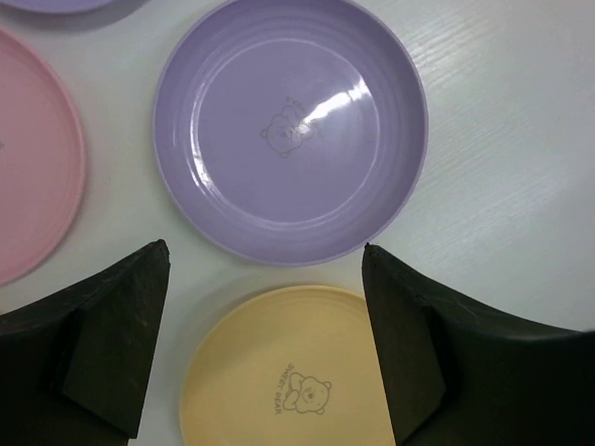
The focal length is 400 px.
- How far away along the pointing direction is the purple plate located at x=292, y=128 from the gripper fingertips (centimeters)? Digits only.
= 15.9
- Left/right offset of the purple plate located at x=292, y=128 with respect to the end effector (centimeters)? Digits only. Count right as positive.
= +1.3
